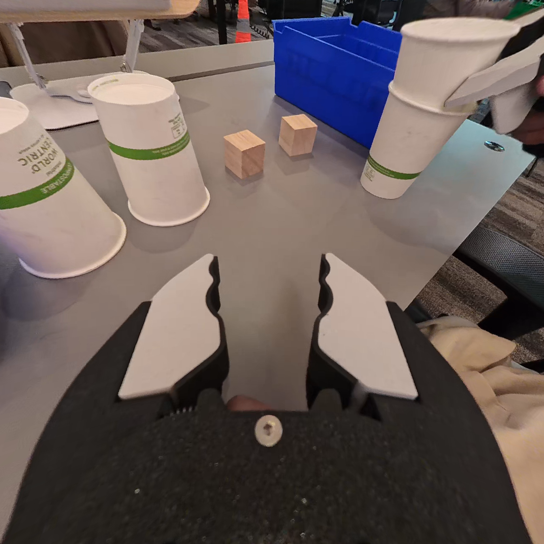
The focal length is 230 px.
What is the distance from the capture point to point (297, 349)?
7.32 inches

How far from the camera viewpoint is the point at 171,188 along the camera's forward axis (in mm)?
220

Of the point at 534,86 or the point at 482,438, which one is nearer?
the point at 482,438

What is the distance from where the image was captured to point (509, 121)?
207 millimetres

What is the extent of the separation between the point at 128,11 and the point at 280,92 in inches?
10.30

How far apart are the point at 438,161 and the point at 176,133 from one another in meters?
0.407

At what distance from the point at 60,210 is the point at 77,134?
9.77 inches

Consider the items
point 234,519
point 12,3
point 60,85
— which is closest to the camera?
point 234,519

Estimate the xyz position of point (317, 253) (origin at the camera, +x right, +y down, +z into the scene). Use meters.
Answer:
(0.049, -0.020, 0.244)

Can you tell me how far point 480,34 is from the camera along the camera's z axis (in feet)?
0.581

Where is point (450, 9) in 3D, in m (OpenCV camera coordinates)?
(1.125, -1.651, 1.437)

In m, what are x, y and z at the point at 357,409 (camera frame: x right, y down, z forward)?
(0.024, 0.039, 0.065)

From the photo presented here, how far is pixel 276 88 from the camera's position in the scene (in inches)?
17.99

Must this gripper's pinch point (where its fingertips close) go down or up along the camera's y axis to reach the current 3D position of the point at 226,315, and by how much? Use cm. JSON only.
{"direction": "down", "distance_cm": 4.7}

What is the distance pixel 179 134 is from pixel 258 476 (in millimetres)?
235

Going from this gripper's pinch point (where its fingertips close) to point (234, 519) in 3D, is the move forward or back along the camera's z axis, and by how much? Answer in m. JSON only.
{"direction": "back", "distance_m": 0.105}

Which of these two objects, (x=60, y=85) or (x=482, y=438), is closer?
(x=482, y=438)

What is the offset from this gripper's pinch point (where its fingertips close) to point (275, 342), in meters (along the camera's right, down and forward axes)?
(0.004, 0.068, 0.045)

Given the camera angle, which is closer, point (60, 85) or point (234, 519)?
point (234, 519)

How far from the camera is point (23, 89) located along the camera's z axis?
0.373 m

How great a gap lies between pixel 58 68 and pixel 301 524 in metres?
0.723

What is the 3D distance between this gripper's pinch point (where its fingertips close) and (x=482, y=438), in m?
0.114

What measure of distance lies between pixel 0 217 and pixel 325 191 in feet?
1.003

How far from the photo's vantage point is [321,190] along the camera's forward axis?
0.306 metres

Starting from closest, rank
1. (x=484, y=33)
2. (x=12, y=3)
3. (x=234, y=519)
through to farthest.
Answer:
(x=234, y=519)
(x=484, y=33)
(x=12, y=3)

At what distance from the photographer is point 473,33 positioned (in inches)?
7.08

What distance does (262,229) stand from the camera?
25.7cm
